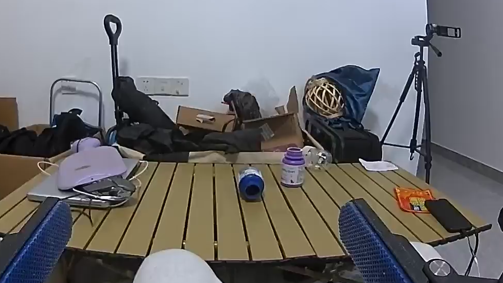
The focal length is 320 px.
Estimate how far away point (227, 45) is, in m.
1.523
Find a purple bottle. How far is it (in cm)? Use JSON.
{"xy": [293, 166], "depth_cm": 80.9}
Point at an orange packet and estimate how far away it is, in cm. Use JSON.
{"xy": [411, 199], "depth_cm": 68.0}
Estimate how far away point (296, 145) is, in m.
1.168
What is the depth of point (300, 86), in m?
1.544
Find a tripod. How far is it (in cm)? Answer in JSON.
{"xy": [422, 41], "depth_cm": 125.8}
